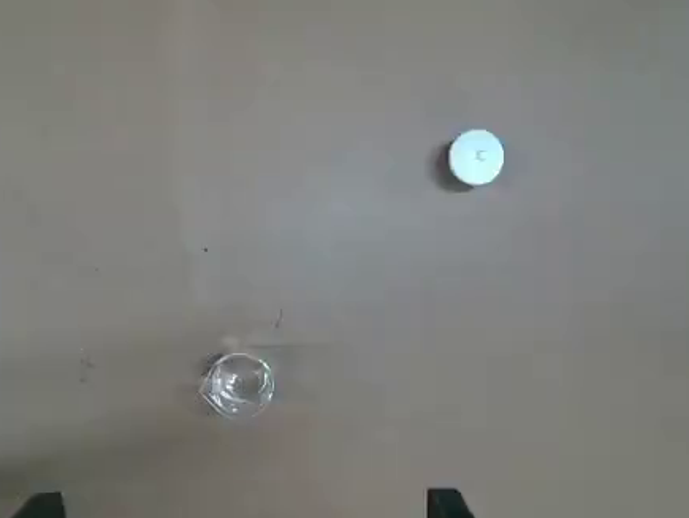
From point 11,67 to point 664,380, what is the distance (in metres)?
0.717

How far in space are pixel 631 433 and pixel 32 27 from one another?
71.6 cm

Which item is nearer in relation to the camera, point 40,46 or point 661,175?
point 40,46

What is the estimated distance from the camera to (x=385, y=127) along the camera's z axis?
2.012 ft

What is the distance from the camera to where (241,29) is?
1.967 feet

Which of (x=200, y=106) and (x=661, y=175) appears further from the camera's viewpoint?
(x=661, y=175)

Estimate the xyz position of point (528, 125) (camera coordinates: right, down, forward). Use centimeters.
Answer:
(18.0, -13.1, 62.8)

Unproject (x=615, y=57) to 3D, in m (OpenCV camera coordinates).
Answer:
(0.266, -0.199, 0.639)

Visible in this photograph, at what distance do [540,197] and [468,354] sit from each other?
0.562 ft

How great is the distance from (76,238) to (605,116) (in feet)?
1.758

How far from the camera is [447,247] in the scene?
618mm

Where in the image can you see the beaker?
[239,384]

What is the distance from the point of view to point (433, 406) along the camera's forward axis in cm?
61.4

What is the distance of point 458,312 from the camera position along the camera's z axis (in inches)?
24.35

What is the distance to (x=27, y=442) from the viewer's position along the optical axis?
0.570 meters

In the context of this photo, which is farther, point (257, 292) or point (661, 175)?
point (661, 175)

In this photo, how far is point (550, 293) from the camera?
62.9 cm

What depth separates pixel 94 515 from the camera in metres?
0.577
